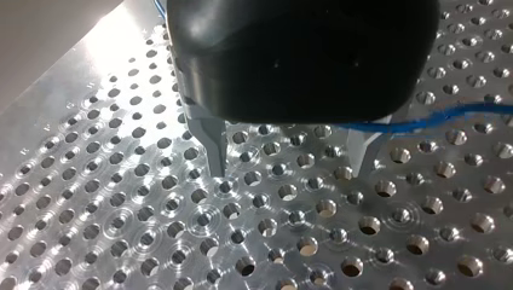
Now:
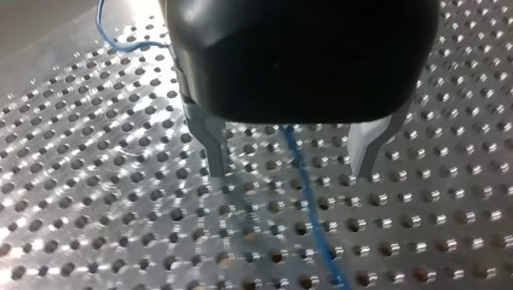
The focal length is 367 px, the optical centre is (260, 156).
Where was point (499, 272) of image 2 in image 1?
out of view
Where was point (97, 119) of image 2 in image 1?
[146, 151]
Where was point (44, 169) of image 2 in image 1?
[102, 229]
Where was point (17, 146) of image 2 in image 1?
[55, 209]
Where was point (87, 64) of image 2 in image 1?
[108, 93]
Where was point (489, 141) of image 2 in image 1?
out of view
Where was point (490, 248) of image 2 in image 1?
out of view
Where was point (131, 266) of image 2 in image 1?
out of view
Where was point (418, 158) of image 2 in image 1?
out of view
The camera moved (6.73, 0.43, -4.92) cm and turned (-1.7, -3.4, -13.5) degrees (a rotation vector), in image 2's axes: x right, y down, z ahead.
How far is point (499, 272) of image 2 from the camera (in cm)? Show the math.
Match in image 1: out of view, so can't triangulate
Estimated depth ≈ 17.5 cm
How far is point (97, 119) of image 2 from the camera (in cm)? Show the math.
Match in image 1: (146, 151)
Lens distortion: small
Corrected for the turn = (146, 151) rotated by (1.7, 3.4, 13.5) degrees = (175, 117)
Parallax in x = 175 − 97 = 78 px
Pixels from centre = 175 − 260 = -85 px
Depth = (focal length × move right − pixels from centre × move ahead) ÷ parallax = (367 × 6.73 − (-85) × (-4.92)) ÷ 78 = (2469.91 − 418.2) ÷ 78 = 2051.71 ÷ 78 = 26.3 cm
